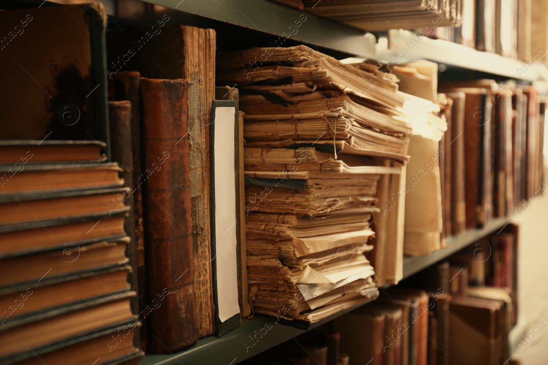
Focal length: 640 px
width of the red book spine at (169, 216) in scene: 4 cm
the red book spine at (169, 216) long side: 24 cm
